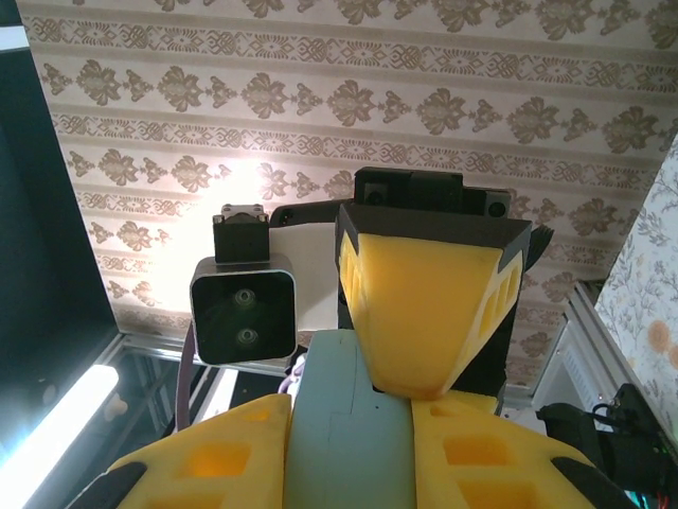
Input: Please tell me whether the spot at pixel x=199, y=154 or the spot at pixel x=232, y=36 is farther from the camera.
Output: the spot at pixel x=199, y=154
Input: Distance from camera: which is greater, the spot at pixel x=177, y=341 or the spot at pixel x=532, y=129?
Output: the spot at pixel x=177, y=341
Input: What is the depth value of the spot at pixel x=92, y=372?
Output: 80 cm
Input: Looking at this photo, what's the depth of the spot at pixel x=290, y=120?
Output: 65 cm
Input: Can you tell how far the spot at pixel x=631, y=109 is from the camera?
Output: 58 cm
